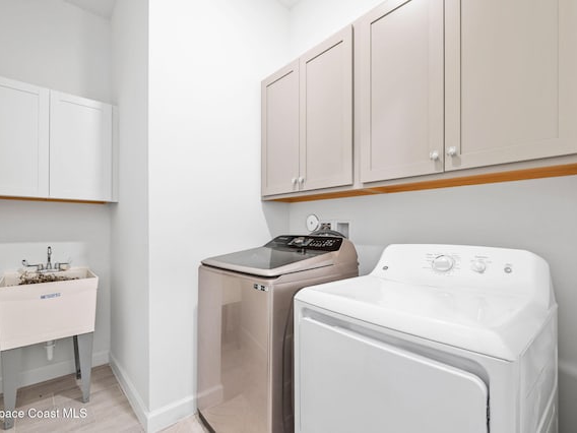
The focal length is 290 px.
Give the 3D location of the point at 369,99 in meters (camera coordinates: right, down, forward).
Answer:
(0.40, -0.58, 1.46)

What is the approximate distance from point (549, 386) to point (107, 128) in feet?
9.31

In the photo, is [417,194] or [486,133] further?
[417,194]

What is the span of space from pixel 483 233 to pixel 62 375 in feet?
9.80

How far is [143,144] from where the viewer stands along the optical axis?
1.67 m

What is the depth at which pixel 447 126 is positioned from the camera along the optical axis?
121 cm

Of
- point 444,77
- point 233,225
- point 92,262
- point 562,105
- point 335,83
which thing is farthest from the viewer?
point 92,262

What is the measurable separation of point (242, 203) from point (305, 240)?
0.57 m

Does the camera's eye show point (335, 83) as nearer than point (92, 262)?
Yes

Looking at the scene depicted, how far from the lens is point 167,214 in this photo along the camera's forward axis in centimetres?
167

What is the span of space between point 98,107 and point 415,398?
262 cm

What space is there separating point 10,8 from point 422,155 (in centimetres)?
297

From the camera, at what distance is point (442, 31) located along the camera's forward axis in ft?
3.95

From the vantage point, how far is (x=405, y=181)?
1.36m

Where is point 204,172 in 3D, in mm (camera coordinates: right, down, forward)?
(-541, -283, 1839)

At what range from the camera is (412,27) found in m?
1.30

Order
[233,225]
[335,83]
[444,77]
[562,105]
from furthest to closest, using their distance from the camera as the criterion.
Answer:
[233,225] → [335,83] → [444,77] → [562,105]

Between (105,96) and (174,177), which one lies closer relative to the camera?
(174,177)

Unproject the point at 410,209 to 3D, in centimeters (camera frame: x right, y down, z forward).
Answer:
(67, -4, 165)

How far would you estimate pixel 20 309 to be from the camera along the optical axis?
5.29 ft

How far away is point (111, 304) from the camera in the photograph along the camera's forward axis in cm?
236

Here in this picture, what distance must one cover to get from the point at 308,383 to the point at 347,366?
0.22 metres

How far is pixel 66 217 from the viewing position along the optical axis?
223cm
